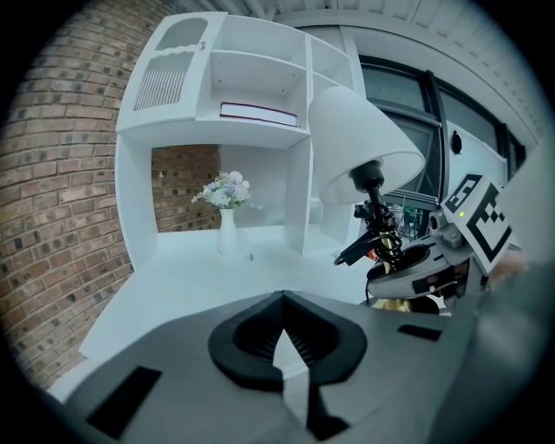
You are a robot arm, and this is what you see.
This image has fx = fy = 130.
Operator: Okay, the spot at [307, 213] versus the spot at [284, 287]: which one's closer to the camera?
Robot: The spot at [284, 287] is closer to the camera.
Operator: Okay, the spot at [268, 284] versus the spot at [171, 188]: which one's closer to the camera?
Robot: The spot at [268, 284] is closer to the camera.
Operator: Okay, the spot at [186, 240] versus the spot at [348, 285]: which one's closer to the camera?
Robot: The spot at [348, 285] is closer to the camera.
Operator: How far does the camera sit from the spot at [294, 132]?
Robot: 42.4 centimetres or so.
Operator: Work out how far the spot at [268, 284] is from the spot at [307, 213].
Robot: Roughly 30.2 centimetres in a straight line.
